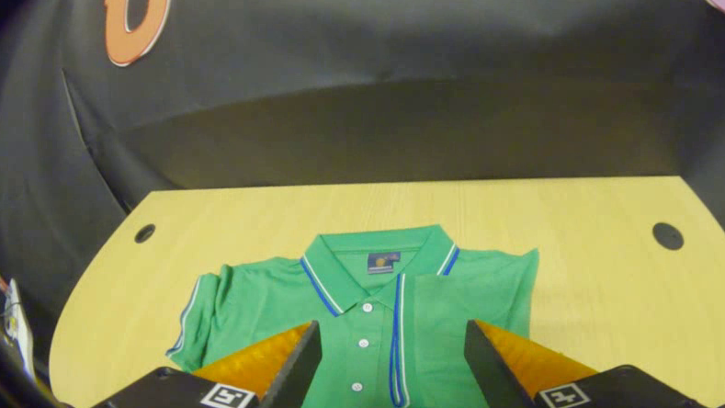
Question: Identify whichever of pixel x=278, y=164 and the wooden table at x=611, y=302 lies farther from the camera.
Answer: pixel x=278, y=164

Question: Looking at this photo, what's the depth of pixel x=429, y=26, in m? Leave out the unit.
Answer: 0.240

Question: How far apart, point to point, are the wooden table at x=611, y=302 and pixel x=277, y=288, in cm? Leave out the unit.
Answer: 36.2

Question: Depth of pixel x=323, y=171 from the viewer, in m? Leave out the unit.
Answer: 0.444

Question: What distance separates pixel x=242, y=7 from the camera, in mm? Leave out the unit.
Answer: 272

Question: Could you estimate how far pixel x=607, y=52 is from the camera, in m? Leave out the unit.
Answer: 0.190

